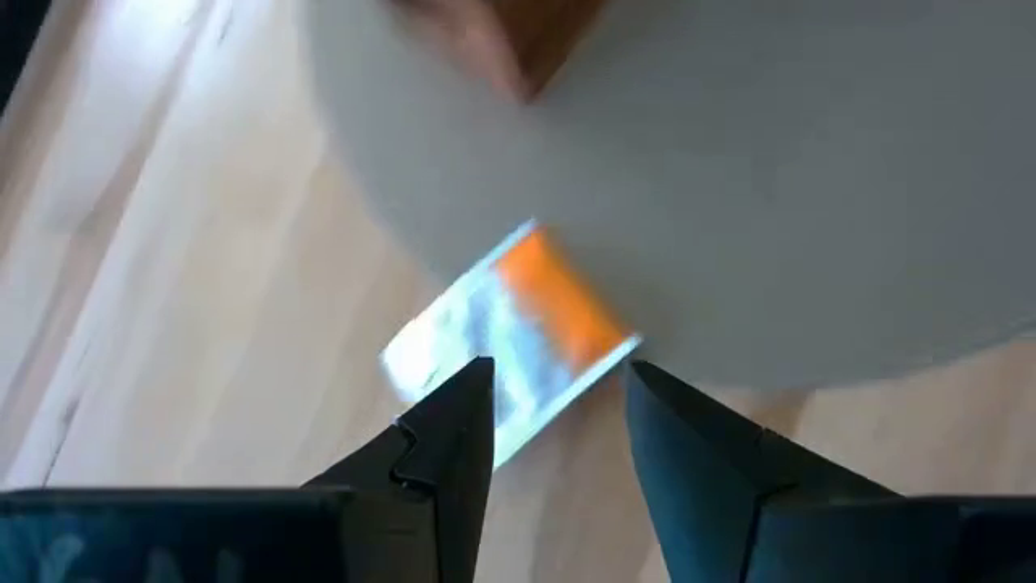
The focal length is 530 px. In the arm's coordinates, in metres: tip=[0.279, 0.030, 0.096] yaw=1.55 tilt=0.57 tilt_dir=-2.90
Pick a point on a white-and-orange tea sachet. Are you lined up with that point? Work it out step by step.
White-and-orange tea sachet: at (517, 337)
Where the gripper would land: (590, 394)
Offset right in the picture ≈ -0.026 m
Offset up in the picture ≈ 0.021 m
Picture right, in the arm's axes = (cos(yaw), sin(yaw)) = (cos(1.55), sin(1.55)) = (0.021, 1.000)
Picture up, in the arm's axes = (-sin(yaw), cos(yaw)) = (-1.000, 0.021)
Move = offset right · picture right + offset up · picture up = -0.026 · (0.021, 1.000) + 0.021 · (-1.000, 0.021) = (-0.022, -0.026) m
Target = tip + move = (0.279, 0.030) + (-0.022, -0.026) = (0.257, 0.004) m
Length of the move = √((-0.022)² + (-0.026)²) = 0.034 m
Lined up (within 0.02 m)? 0.034 ≥ 0.02, so no
